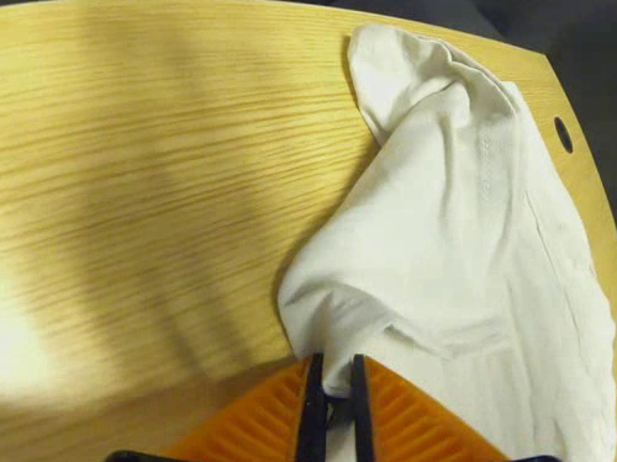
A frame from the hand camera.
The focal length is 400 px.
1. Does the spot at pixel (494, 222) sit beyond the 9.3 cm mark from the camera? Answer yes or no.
Yes.
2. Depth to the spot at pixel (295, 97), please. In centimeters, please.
17.9
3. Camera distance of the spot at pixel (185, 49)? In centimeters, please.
15.0
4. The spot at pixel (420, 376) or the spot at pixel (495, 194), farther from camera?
spot at pixel (495, 194)
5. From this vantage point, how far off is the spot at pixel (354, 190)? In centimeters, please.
17.9
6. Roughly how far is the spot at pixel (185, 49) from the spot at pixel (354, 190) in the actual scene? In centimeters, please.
10.6
